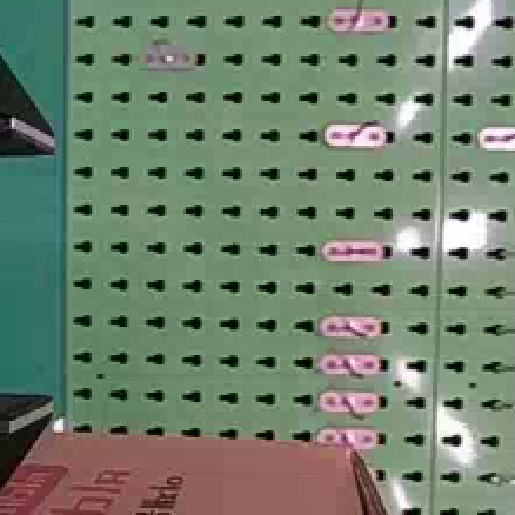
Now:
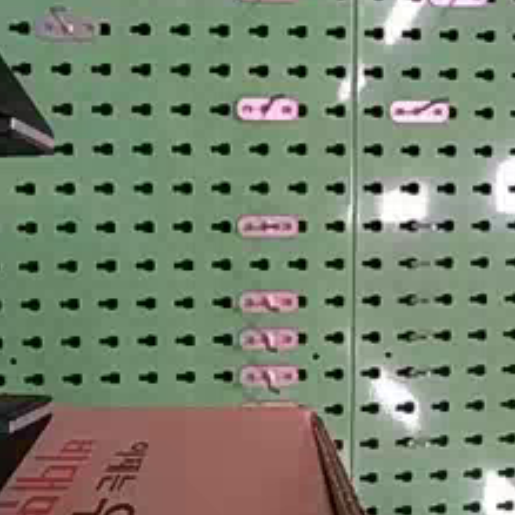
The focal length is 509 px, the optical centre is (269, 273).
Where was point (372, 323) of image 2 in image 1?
[457, 352]
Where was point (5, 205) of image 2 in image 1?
[100, 225]
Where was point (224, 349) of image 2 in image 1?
[304, 372]
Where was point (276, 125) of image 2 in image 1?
[363, 152]
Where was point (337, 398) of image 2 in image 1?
[418, 428]
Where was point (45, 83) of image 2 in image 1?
[142, 110]
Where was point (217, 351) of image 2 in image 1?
[297, 375]
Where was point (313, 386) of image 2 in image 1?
[394, 415]
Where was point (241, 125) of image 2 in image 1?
[328, 152]
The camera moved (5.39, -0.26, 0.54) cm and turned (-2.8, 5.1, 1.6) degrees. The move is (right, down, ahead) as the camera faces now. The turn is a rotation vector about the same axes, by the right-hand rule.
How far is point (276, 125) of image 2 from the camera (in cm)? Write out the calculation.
In image 1: (363, 152)
Lens distortion: small
Corrected for the turn = (363, 152) rotated by (2.8, -5.1, -1.6) degrees = (314, 125)
Parallax in x = 314 - 276 = 38 px
Pixels from centre = 314 - 269 = 45 px
Depth = (focal length × move right - pixels from centre × move ahead) / parallax = (509 × 5.39 - 45 × 0.54) / 38 = (2743.51 - 24.3) / 38 = 2719.21 / 38 = 71.6 cm
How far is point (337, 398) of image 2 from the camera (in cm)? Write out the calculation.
In image 1: (418, 428)
Lens distortion: small
Corrected for the turn = (418, 428) rotated by (2.8, -5.1, -1.6) degrees = (372, 395)
Parallax in x = 372 - 337 = 35 px
Pixels from centre = 372 - 269 = 103 px
Depth = (focal length × move right - pixels from centre × move ahead) / parallax = (509 × 5.39 - 103 × 0.54) / 35 = (2743.51 - 55.62) / 35 = 2687.89 / 35 = 76.8 cm
